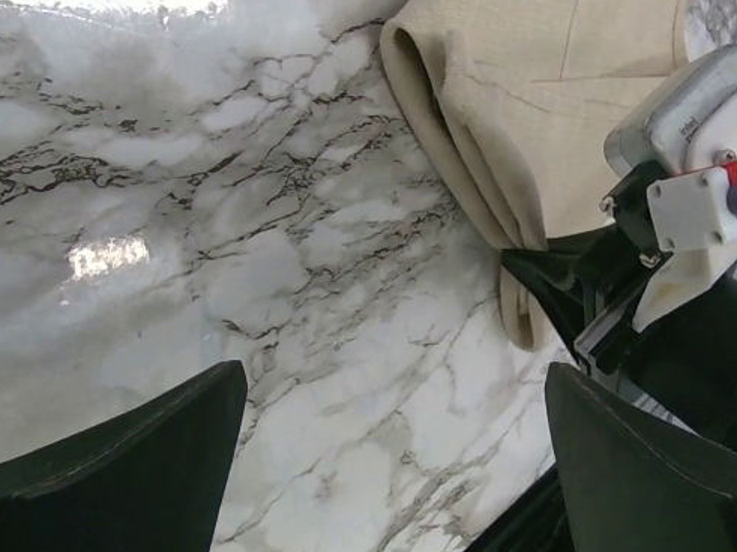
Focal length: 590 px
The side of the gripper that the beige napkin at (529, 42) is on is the right.
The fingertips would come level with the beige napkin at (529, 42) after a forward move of 8.3 in.
